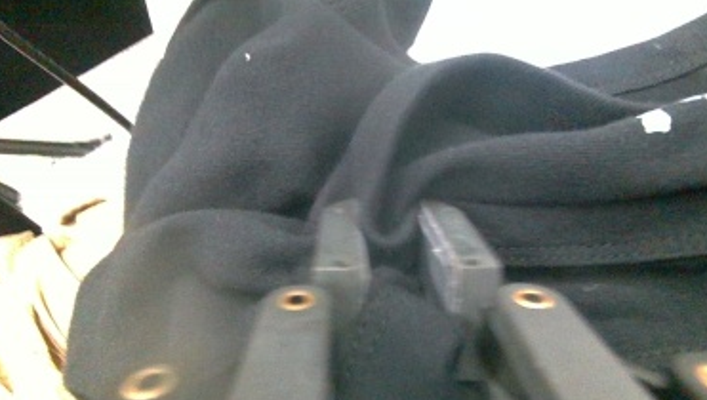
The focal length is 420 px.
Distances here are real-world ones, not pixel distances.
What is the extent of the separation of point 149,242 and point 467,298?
76 mm

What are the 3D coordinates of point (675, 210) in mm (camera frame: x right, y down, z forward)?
(72, 2, 92)

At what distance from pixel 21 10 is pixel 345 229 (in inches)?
58.91

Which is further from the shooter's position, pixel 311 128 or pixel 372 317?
pixel 311 128

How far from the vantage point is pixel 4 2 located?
44.16 inches

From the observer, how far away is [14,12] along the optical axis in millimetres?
1143

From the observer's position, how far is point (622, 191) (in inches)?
3.68

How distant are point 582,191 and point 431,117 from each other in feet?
0.15

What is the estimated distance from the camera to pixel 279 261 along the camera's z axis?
0.10 m

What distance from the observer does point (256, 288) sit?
3.68 inches

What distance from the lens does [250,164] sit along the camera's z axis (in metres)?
0.12

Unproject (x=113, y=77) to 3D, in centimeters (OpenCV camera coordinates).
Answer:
(-78.1, -40.0, 134.4)

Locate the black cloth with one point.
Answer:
(397, 220)

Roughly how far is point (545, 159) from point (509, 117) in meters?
0.04

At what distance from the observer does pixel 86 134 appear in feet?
4.35

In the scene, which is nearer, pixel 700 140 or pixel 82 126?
pixel 700 140

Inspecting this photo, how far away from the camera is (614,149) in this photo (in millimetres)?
96

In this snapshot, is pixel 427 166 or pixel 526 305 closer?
pixel 526 305
